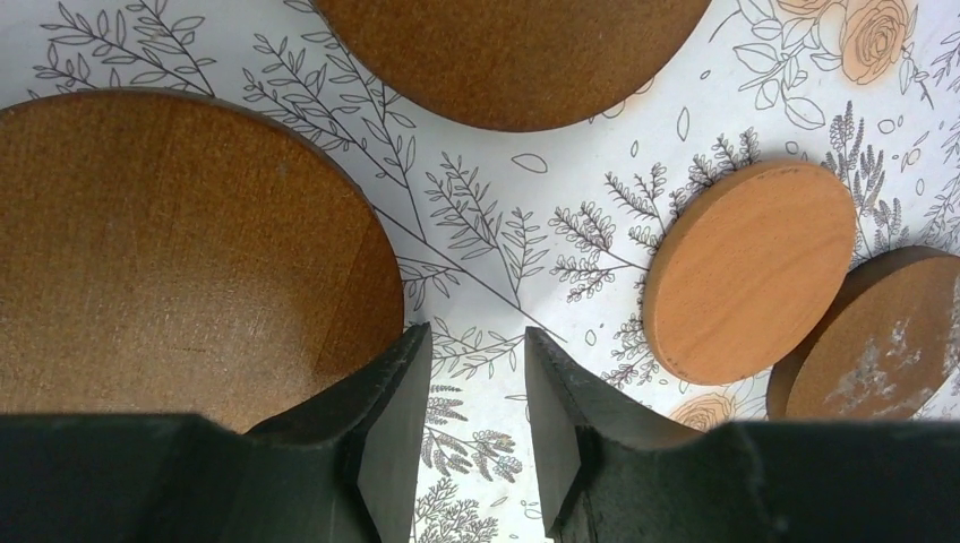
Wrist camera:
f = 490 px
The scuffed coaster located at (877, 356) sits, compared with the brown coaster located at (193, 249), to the right in the photo.
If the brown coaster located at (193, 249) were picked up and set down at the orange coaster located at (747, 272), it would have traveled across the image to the right.
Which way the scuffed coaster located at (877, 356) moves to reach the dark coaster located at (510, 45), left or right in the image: left.
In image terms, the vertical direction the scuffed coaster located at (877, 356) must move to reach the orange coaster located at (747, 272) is up.
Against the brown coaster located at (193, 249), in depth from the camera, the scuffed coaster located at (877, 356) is farther.
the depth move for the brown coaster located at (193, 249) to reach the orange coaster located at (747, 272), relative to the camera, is farther
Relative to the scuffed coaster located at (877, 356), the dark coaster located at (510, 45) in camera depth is closer.
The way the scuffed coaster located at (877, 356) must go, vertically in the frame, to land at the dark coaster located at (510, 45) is up.
